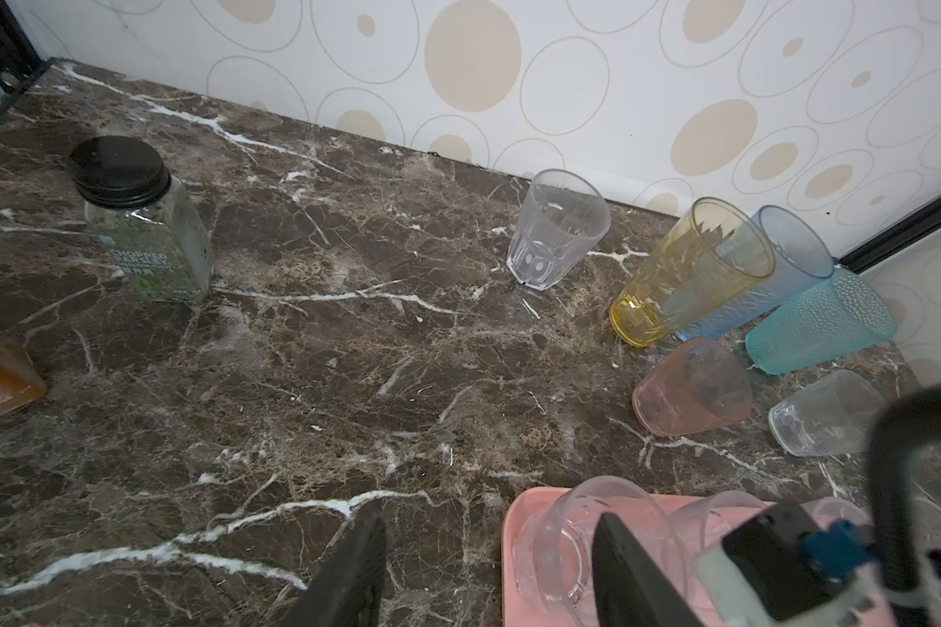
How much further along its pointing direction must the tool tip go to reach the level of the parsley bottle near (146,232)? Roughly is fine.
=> About 0.17 m.
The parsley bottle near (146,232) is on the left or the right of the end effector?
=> That's left.
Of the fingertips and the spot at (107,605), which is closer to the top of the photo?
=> The fingertips are nearer the top of the photo than the spot at (107,605).
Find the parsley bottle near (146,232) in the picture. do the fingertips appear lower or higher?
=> In the picture, the fingertips appear lower than the parsley bottle near (146,232).
